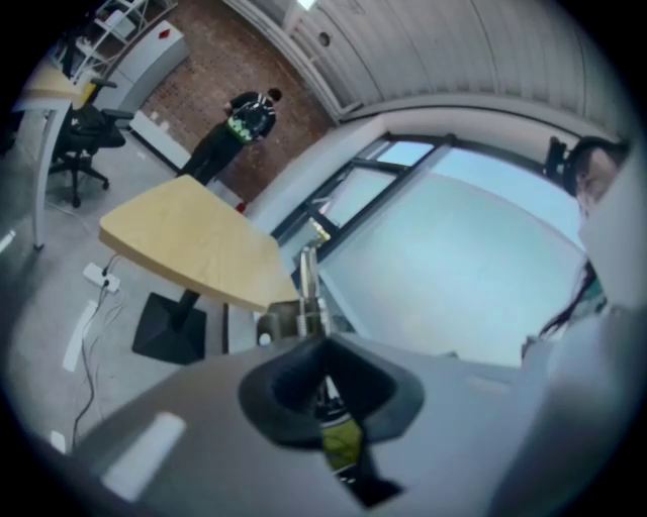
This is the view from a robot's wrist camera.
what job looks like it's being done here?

No clear task is visible, and the gripper doesn't seem to be handling anything.

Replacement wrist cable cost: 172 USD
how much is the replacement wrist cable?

172 USD

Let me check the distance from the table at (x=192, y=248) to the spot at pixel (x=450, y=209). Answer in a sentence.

It's about 52.2 inches.

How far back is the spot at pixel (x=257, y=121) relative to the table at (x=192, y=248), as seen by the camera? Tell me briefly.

Roughly 33.6 inches.

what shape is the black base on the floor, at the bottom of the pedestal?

Roughly square

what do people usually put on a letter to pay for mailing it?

A postage stamp

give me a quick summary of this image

A tilted fisheye view of a workspace with a brick wall, a big window, a light wood table, an office chair and two people, with part of the gripper in the foreground.

